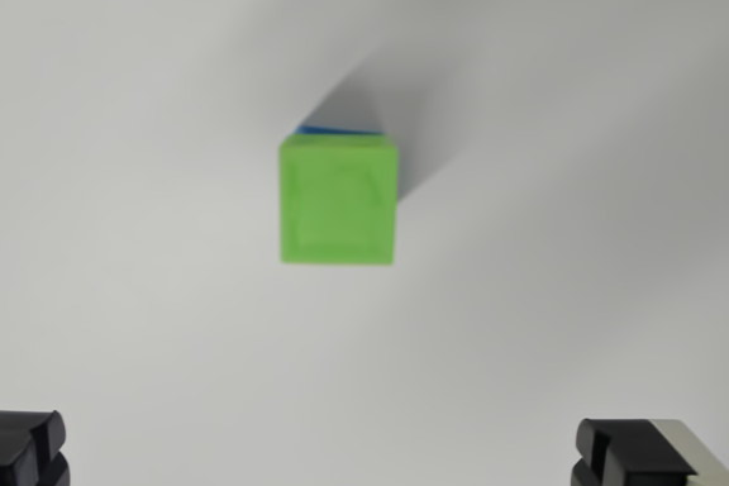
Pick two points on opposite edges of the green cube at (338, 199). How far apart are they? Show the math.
Real size ≈ 5.2 cm
Edges: (281, 199), (396, 199)
Size in pixels = 396 − 281 = 115 px
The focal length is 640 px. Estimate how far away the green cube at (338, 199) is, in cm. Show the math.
Distance = focal length × real size ÷ size in pixels = 640 × 5.2 ÷ 115 = 28.9 cm
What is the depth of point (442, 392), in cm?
43.8
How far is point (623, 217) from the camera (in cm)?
40.0
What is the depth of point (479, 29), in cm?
36.7
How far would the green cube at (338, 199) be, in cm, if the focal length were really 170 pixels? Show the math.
Distance = focal length × real size ÷ size in pixels = 170 × 5.2 ÷ 115 = 7.7 cm
